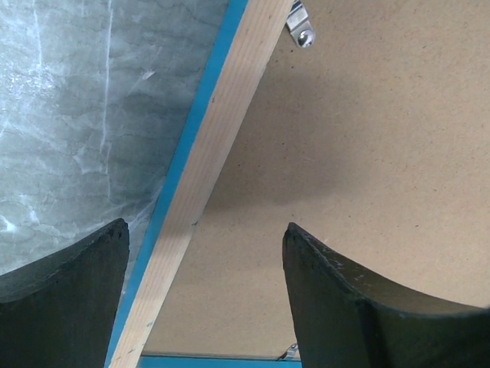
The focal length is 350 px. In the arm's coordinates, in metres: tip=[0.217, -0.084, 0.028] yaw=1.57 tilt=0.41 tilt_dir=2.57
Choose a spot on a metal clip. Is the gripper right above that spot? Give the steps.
Metal clip: at (298, 24)
Where the gripper would land: (200, 208)
Gap right in the picture ≈ 0.038 m
Gap up in the picture ≈ 0.077 m
Picture right, in the arm's axes = (cos(yaw), sin(yaw)) = (cos(1.57), sin(1.57)) = (0.001, 1.000)
Picture up, in the arm's axes = (-sin(yaw), cos(yaw)) = (-1.000, 0.001)
Move = gap right × picture right + gap up × picture up = 0.038 × (0.001, 1.000) + 0.077 × (-1.000, 0.001) = (-0.077, 0.038) m
Target = tip + move = (0.217, -0.084) + (-0.077, 0.038) = (0.140, -0.046) m
Distance to move = √((-0.077)² + 0.038²) = 0.086 m
Lined up (within 0.02 m)? 0.086 ≥ 0.02, so no
